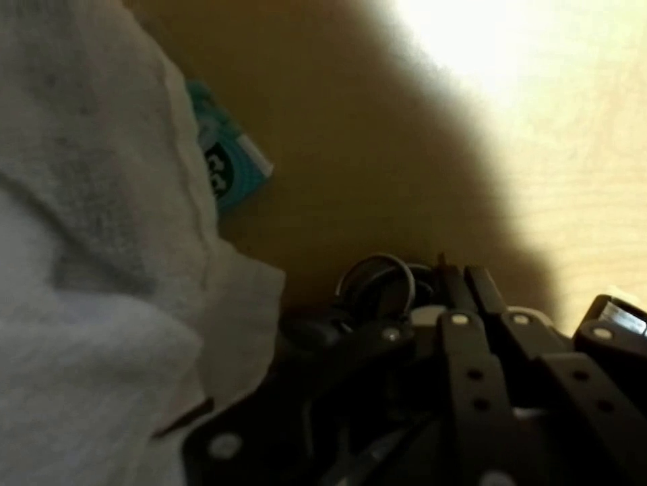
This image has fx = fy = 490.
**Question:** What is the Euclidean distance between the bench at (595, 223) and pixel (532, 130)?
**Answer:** 5.4 centimetres.

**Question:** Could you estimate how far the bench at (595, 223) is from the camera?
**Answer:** 22.0 centimetres.

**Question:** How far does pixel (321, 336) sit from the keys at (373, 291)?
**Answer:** 2.8 centimetres.

